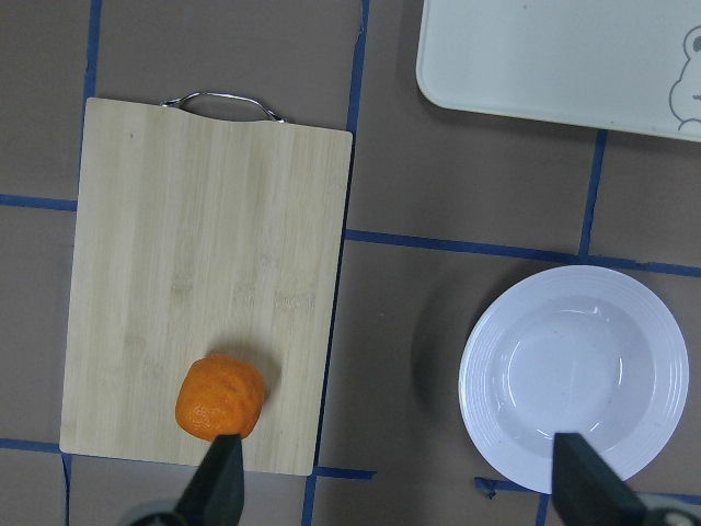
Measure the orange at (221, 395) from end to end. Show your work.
True size ≈ 7.0 cm
Endpoints: (207, 440), (234, 359)
Apparent size = √((234 − 207)² + (440 − 359)²) = 85 px
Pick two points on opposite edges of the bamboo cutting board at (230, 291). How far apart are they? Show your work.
True size ≈ 24.3 cm
Endpoints: (72, 274), (332, 302)
Apparent size = √((332 − 72)² + (302 − 274)²) = 262 px
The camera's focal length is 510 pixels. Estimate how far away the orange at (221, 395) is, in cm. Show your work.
Distance = focal length × true size ÷ apparent size = 510 × 7.0 ÷ 85 = 42.0 cm
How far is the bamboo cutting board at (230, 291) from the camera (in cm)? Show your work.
Distance = focal length × true size ÷ apparent size = 510 × 24.3 ÷ 262 = 47.3 cm
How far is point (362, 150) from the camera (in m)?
0.482
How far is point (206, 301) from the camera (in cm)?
47.8
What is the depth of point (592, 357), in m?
0.511
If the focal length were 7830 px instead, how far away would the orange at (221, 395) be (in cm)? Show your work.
Distance = focal length × true size ÷ apparent size = 7830 × 7.0 ÷ 85 = 644.8 cm
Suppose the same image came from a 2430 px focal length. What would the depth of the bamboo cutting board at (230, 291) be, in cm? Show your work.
Distance = focal length × true size ÷ apparent size = 2430 × 24.3 ÷ 262 = 225.4 cm
